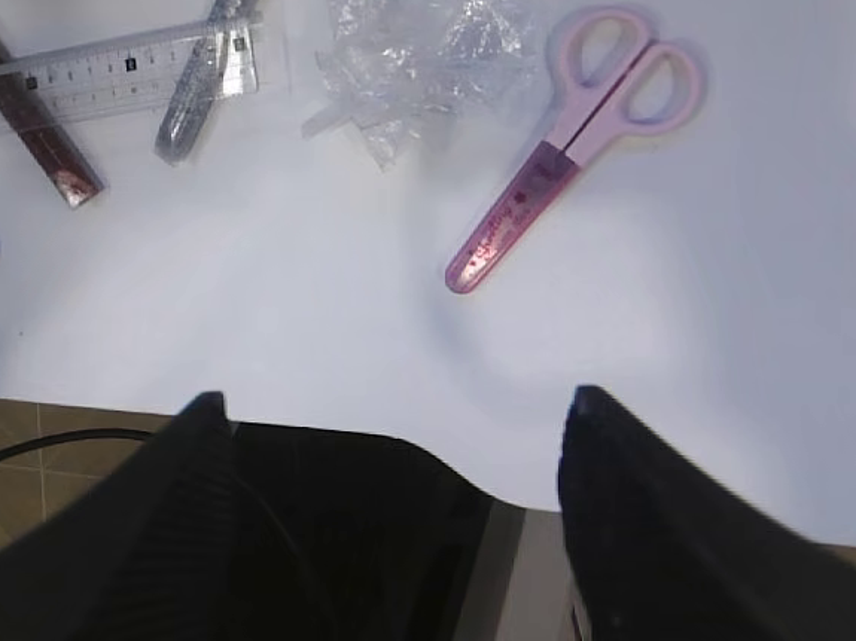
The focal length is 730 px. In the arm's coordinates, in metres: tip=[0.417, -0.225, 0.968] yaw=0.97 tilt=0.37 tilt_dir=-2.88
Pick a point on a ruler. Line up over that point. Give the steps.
Ruler: at (124, 75)
Going straight down, the gripper lands at: (511, 242)
Offset right in the picture ≈ -0.165 m
Offset up in the picture ≈ 0.065 m
Picture right, in the arm's axes = (cos(yaw), sin(yaw)) = (cos(0.97), sin(0.97)) = (0.565, 0.825)
Picture up, in the arm's axes = (-sin(yaw), cos(yaw)) = (-0.825, 0.565)
Move = offset right * picture right + offset up * picture up = -0.165 * (0.565, 0.825) + 0.065 * (-0.825, 0.565) = (-0.147, -0.099) m
Target = tip + move = (0.417, -0.225) + (-0.147, -0.099) = (0.270, -0.324) m
Distance to move = sqrt((-0.147)^2 + (-0.099)^2) = 0.177 m
Lined up already (within 0.02 m)? 0.177 >= 0.02, so no
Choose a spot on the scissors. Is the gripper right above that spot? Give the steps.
Scissors: at (594, 119)
Going straight down, the gripper lands at: (511, 242)
Offset right in the picture ≈ 0.029 m
Offset up in the picture ≈ 0.048 m
Picture right, in the arm's axes = (cos(yaw), sin(yaw)) = (cos(0.97), sin(0.97)) = (0.565, 0.825)
Picture up, in the arm's axes = (-sin(yaw), cos(yaw)) = (-0.825, 0.565)
Move = offset right * picture right + offset up * picture up = 0.029 * (0.565, 0.825) + 0.048 * (-0.825, 0.565) = (-0.023, 0.051) m
Target = tip + move = (0.417, -0.225) + (-0.023, 0.051) = (0.394, -0.174) m
Distance to move = sqrt((-0.023)^2 + 0.051^2) = 0.056 m
Lined up (within 0.02 m)? 0.056 >= 0.02, so no
